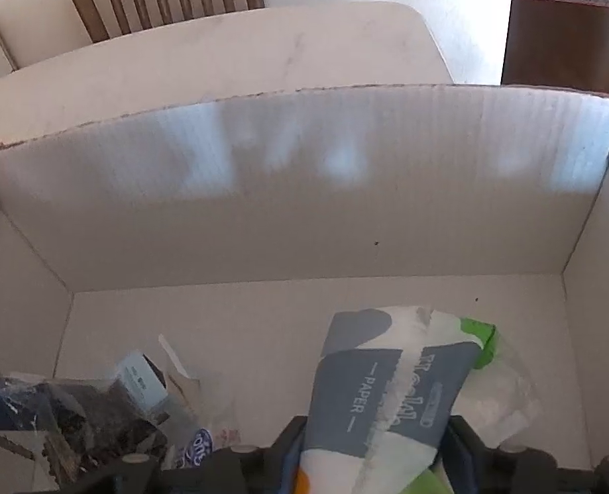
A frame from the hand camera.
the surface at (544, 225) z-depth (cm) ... 19.6
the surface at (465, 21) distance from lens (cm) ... 108.0
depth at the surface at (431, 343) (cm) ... 14.0
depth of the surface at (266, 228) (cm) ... 21.9
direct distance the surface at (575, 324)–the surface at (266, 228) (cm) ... 14.7
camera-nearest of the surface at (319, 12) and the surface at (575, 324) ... surface at (575, 324)
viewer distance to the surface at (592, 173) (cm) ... 16.7
